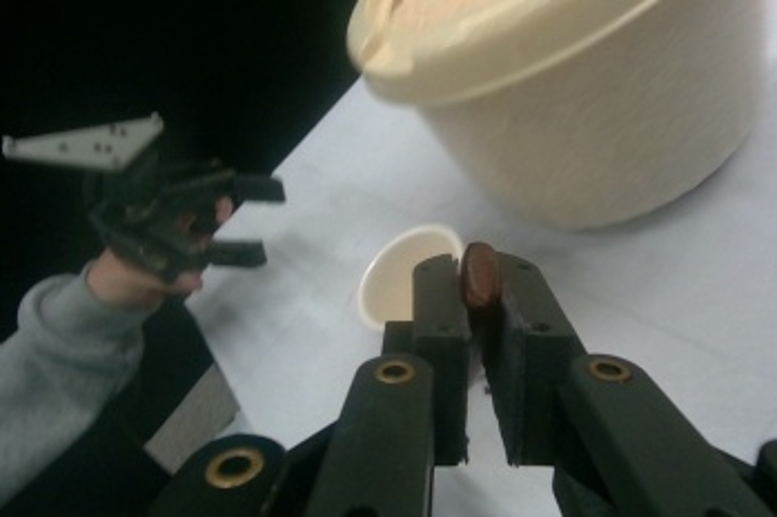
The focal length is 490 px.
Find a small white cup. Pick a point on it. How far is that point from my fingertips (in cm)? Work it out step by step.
Where the fingertips would meet: pixel (467, 295), depth ≈ 11.2 cm
Small white cup: pixel (430, 239), depth ≈ 25.8 cm
Ahead = object depth - fingertip depth = 25.8 - 11.2 = 14.6 cm
Right of the fingertips ≈ -0.8 cm
Down from the fingertips ≈ -2.1 cm
Total distance = √(ahead² + right² + down²) = √(14.6² + (-0.8)² + (-2.1)²) = 14.8 cm
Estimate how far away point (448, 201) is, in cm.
37.8
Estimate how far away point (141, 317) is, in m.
0.406
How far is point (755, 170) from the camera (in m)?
0.250
